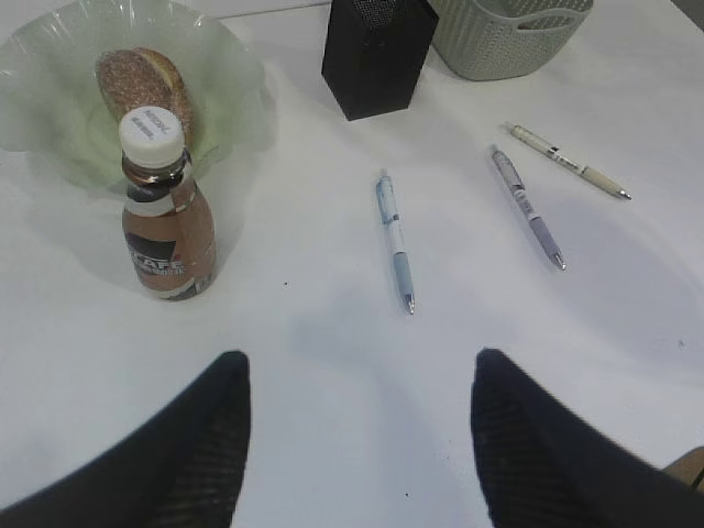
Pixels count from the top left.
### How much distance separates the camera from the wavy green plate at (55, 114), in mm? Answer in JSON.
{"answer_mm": 468}

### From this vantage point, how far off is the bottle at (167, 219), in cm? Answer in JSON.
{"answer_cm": 33.2}

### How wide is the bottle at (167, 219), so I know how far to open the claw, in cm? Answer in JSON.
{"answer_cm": 4.8}

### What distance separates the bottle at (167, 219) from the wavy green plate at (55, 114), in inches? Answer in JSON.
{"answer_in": 8.6}

